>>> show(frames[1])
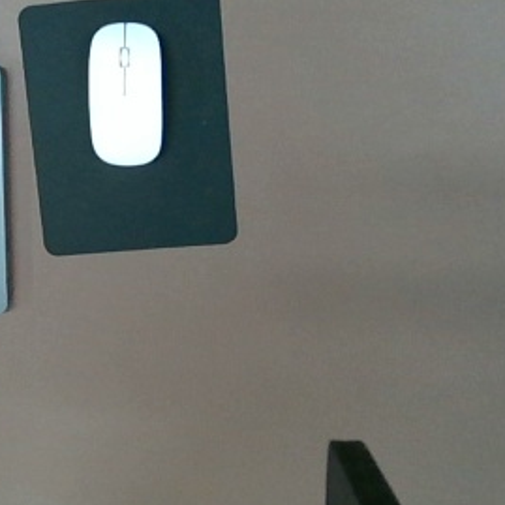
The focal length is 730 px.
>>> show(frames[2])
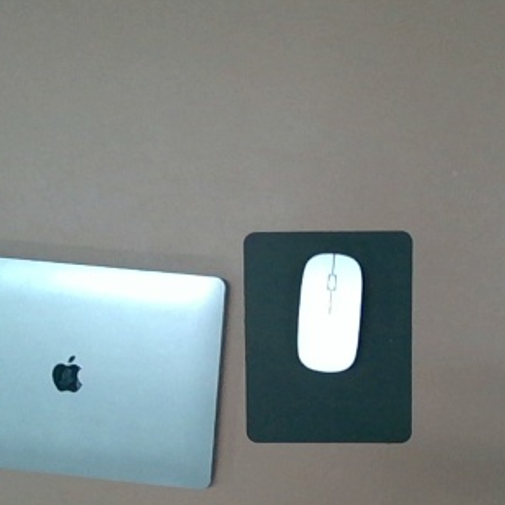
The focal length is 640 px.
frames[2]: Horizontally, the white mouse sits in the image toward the right.
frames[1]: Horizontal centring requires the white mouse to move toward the right.
